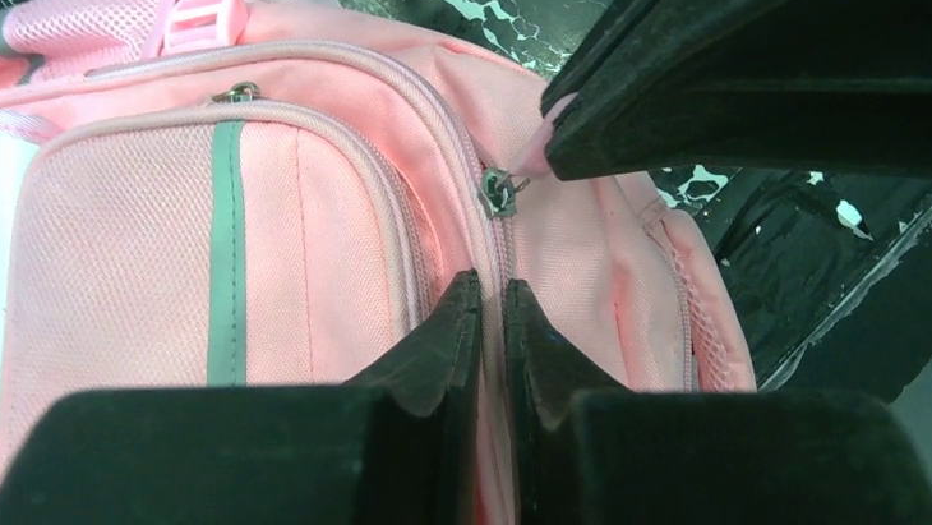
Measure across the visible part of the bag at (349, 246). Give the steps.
Physical size: about 21.2 cm
Opposite edges: (12, 241), (709, 253)
Apparent size = sqrt((709 - 12)^2 + (253 - 241)^2) = 697 px
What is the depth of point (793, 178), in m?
0.313
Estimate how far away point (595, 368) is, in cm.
8.6
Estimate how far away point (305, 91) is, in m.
0.161
